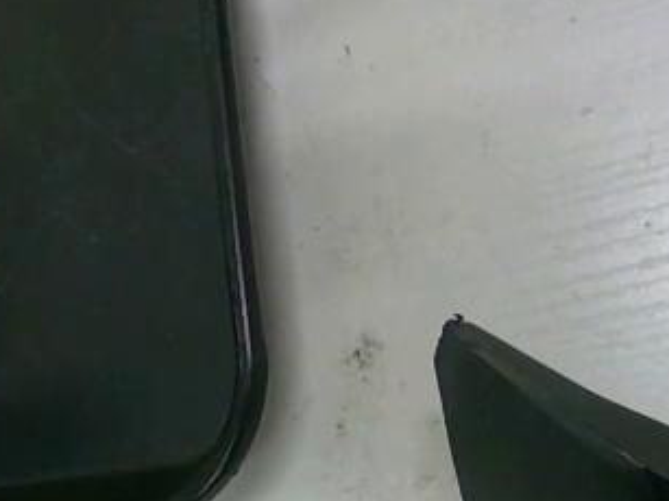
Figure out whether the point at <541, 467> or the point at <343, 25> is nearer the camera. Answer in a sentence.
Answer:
Weighing the point at <343, 25> against the point at <541, 467> for camera distance, the nearer is the point at <541, 467>.
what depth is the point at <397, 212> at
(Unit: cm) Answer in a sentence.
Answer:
In this image, the depth of the point at <397, 212> is roughly 21 cm.
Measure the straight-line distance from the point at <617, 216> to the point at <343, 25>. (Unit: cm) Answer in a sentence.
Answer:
Between the point at <617, 216> and the point at <343, 25>, the distance is 9 cm.
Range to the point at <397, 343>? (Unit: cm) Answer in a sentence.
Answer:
The distance between the lens and the point at <397, 343> is 21 cm.
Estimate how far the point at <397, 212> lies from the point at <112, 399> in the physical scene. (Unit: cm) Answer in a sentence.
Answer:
In the real scene, the point at <112, 399> and the point at <397, 212> are separated by 10 cm, point to point.
